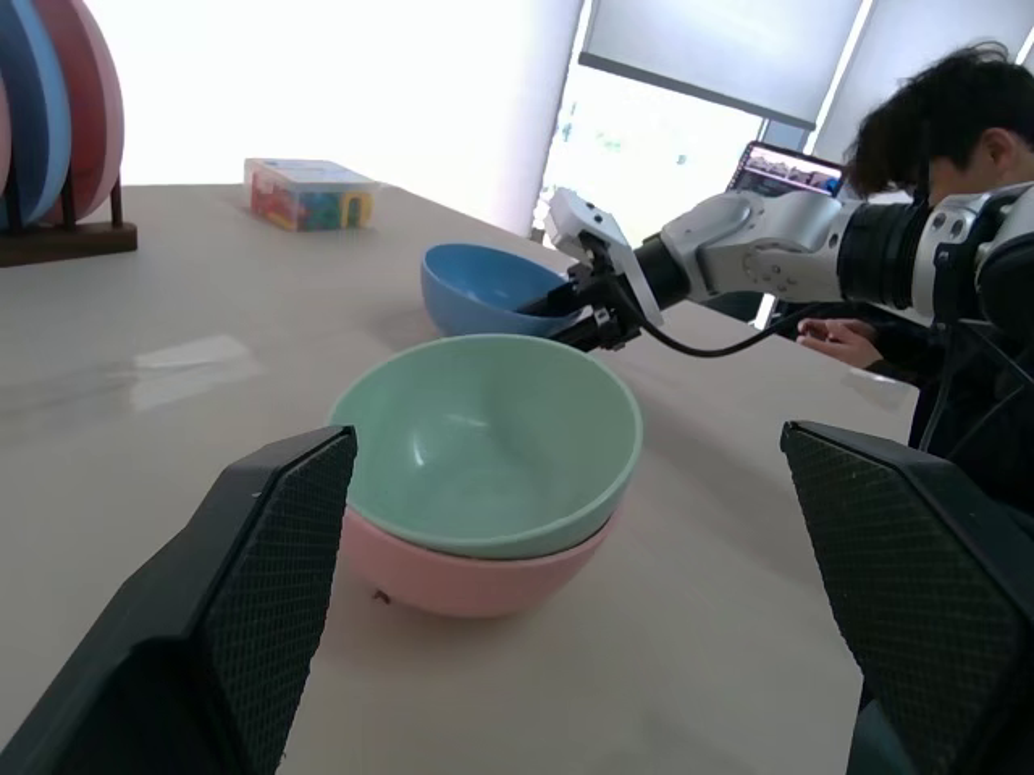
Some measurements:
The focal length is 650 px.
Getting the small colourful box @ (299, 194) to the small round mint-green plastic bowl @ (501, 443) means moving it which way on screen, right or left?
a. left
b. right
b
Image question: is the small colourful box @ (299, 194) up or down from the small round mint-green plastic bowl @ (501, 443)?
a. up
b. down
a
To get the pink bowl @ (446, 585) over to the small colourful box @ (299, 194), would it have to move closer to the camera or farther from the camera?
a. closer
b. farther
b
